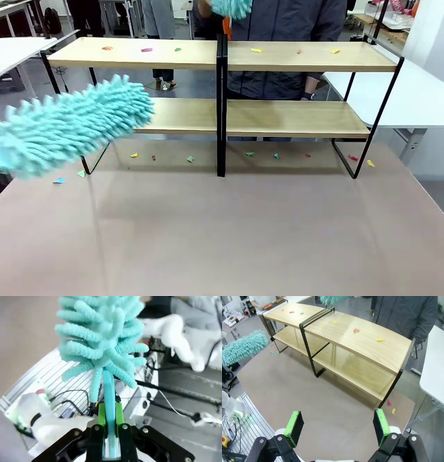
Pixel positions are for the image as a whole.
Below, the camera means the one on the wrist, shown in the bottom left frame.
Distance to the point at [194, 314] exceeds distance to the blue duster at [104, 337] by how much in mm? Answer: Measured from the camera, the point at [194, 314] sits behind the blue duster at [104, 337] by 929 mm.
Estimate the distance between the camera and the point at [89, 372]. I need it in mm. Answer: The depth of the point at [89, 372] is 732 mm.
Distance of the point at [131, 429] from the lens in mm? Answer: The photo places the point at [131, 429] at a depth of 107 mm.
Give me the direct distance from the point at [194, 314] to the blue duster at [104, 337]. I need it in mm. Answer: The straight-line distance between the point at [194, 314] and the blue duster at [104, 337] is 1474 mm.
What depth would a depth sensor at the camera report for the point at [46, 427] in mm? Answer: As far as I can tell, the point at [46, 427] is 309 mm from the camera.
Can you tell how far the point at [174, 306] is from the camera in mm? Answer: The camera sees the point at [174, 306] at a depth of 1099 mm.
